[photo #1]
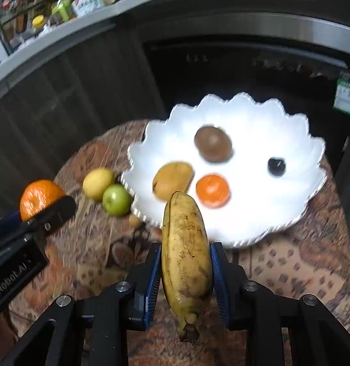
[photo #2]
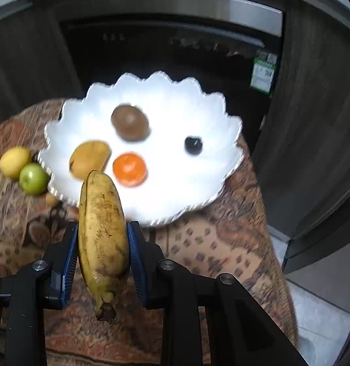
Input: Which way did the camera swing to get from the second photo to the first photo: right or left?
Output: Left.
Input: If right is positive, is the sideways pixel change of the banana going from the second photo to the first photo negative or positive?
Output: Positive.
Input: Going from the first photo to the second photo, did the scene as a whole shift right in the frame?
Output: No.
